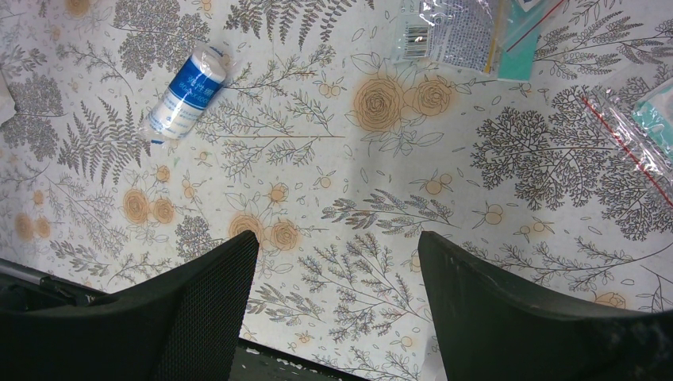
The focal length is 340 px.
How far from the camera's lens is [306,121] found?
0.293 m

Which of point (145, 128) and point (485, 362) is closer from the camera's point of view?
point (485, 362)

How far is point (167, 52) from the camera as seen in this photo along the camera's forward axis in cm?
33.9

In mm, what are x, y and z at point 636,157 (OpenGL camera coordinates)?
(188, 23, -214)

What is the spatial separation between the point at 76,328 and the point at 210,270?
4.9cm

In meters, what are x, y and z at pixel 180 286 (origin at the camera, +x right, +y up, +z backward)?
(-0.039, -0.023, -0.084)

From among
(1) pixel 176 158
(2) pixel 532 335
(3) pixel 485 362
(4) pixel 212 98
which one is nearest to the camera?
(2) pixel 532 335

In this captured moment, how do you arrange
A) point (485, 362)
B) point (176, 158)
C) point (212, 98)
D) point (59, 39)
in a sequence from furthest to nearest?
point (59, 39)
point (176, 158)
point (212, 98)
point (485, 362)

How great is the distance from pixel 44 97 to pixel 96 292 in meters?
0.247

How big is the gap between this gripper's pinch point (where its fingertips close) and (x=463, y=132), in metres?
0.150

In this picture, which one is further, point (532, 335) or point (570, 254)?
point (570, 254)

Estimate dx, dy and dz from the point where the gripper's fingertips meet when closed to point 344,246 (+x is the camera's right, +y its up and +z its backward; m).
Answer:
(0.004, -0.026, -0.144)

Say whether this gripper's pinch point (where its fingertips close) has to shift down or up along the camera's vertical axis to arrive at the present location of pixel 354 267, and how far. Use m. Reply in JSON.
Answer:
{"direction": "down", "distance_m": 0.044}

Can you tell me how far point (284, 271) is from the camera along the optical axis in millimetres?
318

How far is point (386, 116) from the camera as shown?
0.881ft

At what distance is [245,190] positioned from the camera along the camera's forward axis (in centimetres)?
32.3

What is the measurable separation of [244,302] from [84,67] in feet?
1.320

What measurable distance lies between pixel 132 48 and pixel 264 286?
282mm

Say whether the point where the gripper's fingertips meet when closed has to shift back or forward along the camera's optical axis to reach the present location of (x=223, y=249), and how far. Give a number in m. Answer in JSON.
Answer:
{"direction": "back", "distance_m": 0.034}

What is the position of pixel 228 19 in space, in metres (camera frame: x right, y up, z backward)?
(-0.101, 0.159, -0.310)

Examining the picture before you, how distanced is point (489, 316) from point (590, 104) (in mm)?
208

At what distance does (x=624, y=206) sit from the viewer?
0.220 m

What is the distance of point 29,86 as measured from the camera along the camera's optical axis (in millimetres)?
420

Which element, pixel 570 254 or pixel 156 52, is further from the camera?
pixel 156 52

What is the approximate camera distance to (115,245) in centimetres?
39.6

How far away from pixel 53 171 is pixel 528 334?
0.534 meters

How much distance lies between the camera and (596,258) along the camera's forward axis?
22.9cm
